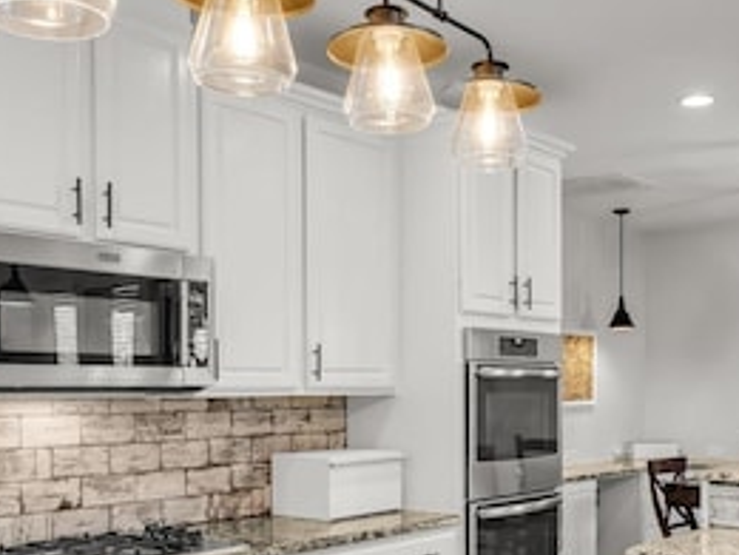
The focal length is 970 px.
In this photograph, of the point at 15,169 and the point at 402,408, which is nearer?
the point at 15,169

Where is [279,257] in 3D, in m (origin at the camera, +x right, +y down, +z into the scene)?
(-0.31, -0.06, 3.59)

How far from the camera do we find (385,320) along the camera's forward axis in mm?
3939

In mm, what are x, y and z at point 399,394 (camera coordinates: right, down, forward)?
(128, 485, 3948)

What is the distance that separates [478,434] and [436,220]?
0.87 meters

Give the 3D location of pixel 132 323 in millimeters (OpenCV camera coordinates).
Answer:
(-721, 152, 3067)

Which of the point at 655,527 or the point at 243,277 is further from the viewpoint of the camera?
the point at 655,527

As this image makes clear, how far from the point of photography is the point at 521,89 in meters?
1.81

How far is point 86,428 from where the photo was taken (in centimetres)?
330

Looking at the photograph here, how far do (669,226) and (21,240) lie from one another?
19.2ft

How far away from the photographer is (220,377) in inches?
132

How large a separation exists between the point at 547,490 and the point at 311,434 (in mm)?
1041

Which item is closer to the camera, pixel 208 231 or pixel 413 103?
pixel 413 103

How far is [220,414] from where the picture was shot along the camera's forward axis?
12.2 ft

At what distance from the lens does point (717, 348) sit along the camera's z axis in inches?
293

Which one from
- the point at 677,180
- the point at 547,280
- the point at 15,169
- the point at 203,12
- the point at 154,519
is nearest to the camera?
the point at 203,12

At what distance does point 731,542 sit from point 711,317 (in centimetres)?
491

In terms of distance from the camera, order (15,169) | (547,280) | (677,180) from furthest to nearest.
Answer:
1. (677,180)
2. (547,280)
3. (15,169)

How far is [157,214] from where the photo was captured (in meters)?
3.21

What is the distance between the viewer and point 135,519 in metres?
3.38

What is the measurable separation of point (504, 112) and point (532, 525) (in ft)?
8.40

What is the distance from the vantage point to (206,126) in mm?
3373

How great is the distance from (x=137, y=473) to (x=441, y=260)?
1.41 metres
